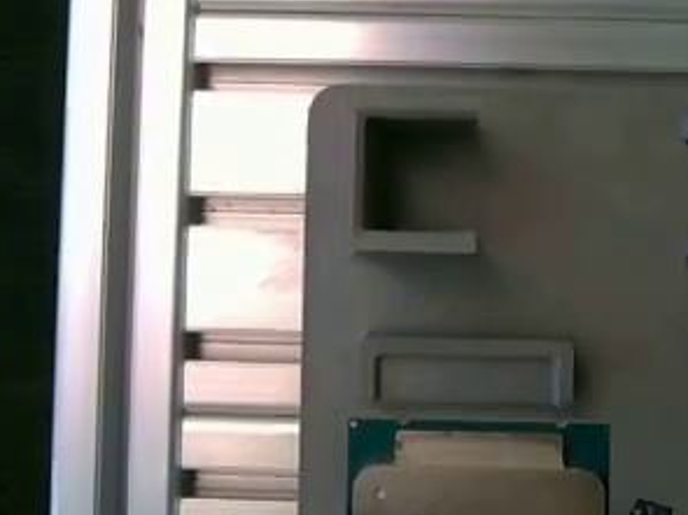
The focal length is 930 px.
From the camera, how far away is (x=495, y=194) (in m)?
0.262

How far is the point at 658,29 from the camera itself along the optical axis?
26.1cm

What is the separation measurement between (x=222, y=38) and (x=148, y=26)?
0.89 inches

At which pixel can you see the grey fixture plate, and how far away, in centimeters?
[658,322], 25.8 centimeters

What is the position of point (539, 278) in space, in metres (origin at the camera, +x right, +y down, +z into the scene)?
(0.056, 0.006, 0.261)

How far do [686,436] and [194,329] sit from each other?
5.71 inches

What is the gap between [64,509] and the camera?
28.2 cm

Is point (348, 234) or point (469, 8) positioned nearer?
point (348, 234)

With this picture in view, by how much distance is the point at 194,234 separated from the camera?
0.278 meters

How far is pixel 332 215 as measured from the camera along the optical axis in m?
0.266

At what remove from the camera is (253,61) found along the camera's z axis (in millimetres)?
274

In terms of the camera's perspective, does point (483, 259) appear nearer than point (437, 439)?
No

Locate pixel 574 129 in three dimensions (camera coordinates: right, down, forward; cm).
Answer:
(6.6, -3.7, 25.9)

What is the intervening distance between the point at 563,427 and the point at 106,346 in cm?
15.6

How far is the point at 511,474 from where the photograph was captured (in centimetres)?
15.6

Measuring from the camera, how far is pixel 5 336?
1152mm

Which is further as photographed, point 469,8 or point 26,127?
point 26,127

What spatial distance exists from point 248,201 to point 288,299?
0.031 metres
